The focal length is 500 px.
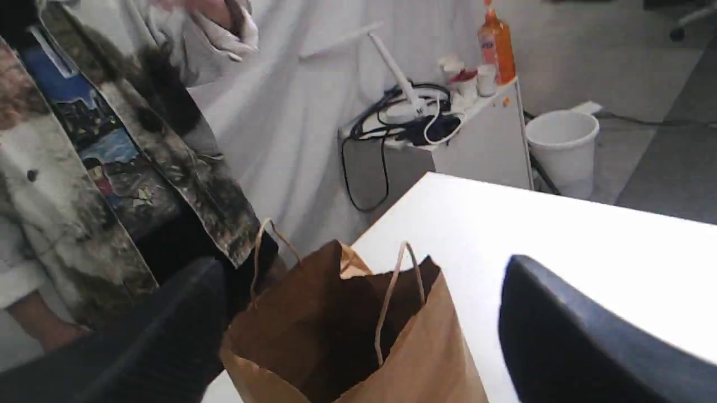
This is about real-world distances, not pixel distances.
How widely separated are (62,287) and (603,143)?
89.76 inches

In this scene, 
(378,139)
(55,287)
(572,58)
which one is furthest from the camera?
(572,58)

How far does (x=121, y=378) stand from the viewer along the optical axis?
7.4cm

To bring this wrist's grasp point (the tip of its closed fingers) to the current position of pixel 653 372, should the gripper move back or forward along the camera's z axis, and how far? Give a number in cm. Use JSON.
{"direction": "back", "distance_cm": 5.3}

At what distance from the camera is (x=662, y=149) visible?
7.230ft

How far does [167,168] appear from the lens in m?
0.86

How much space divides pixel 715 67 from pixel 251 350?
117.73 inches

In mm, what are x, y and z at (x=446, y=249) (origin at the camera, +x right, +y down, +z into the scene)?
(171, 141, 917)

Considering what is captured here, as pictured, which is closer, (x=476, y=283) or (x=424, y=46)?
(x=476, y=283)

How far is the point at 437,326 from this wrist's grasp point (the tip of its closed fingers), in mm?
392

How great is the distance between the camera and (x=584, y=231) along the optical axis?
852 millimetres

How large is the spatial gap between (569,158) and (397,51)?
770 mm

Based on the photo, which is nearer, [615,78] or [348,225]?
[348,225]

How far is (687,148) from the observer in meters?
2.16

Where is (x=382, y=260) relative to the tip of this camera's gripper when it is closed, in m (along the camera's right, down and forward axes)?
(0.055, 0.137, 0.826)

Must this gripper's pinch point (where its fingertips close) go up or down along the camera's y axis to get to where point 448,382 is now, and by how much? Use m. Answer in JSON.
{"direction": "down", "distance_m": 0.186}

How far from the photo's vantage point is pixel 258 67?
1.38m

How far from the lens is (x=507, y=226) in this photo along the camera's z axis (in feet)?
3.03

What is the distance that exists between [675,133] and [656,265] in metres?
1.84

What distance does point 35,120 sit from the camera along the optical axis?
74.9cm

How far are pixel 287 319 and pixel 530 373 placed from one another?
1.651 feet

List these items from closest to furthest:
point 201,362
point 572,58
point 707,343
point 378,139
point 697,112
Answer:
point 201,362, point 707,343, point 378,139, point 697,112, point 572,58

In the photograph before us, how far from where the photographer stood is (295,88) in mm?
1529

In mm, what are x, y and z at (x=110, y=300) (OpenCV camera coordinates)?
(-408, 217, 858)

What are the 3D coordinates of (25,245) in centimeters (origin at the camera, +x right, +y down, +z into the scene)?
(-51.6, 11.7, 80.2)

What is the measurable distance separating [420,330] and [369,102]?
4.417 ft
